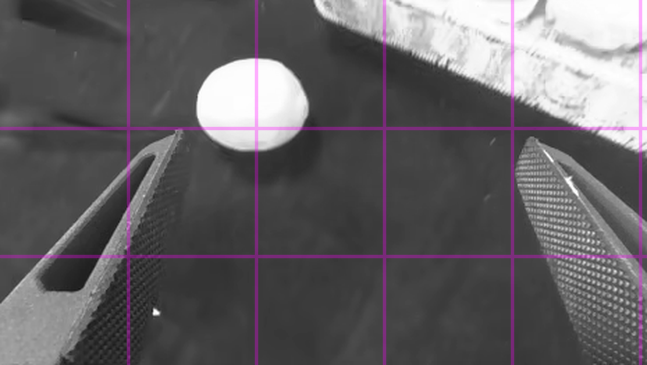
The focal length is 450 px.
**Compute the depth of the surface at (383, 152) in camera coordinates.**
328 millimetres

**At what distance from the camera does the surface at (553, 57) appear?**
252 millimetres

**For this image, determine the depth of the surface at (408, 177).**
318 millimetres

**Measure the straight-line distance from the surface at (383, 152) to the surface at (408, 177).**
26 millimetres

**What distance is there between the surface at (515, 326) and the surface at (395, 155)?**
134 millimetres

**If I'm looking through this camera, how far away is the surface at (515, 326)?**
273 millimetres

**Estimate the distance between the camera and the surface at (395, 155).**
325 millimetres

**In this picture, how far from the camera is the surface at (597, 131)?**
295 millimetres

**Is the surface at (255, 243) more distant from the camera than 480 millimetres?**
nope

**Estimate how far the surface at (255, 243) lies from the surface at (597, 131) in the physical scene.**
244 millimetres

